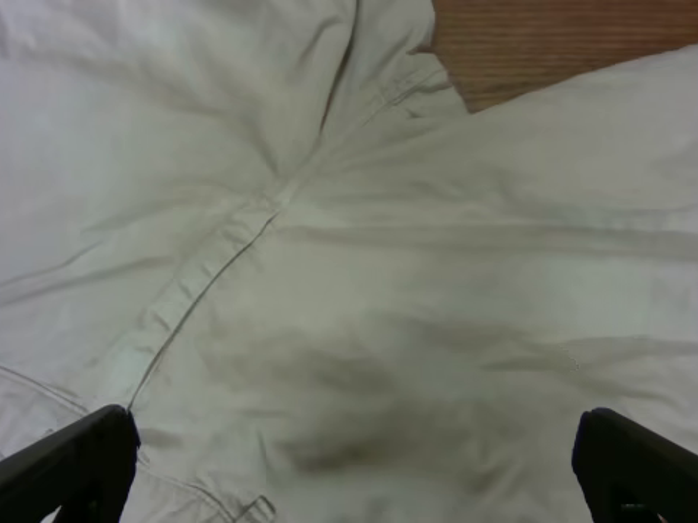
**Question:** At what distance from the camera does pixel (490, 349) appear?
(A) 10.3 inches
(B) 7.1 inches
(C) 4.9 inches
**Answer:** (A)

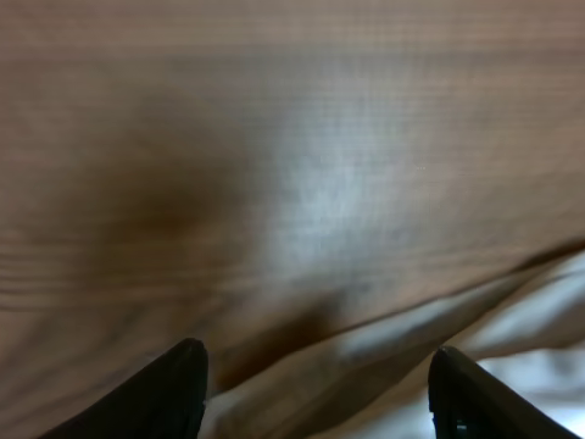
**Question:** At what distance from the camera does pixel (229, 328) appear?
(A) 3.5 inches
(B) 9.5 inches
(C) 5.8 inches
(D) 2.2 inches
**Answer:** (C)

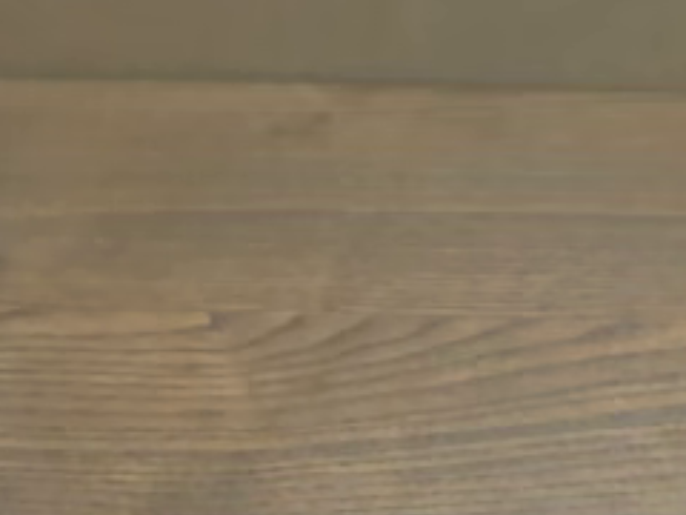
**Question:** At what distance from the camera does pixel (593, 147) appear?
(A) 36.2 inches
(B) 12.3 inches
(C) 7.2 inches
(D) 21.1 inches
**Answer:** (D)

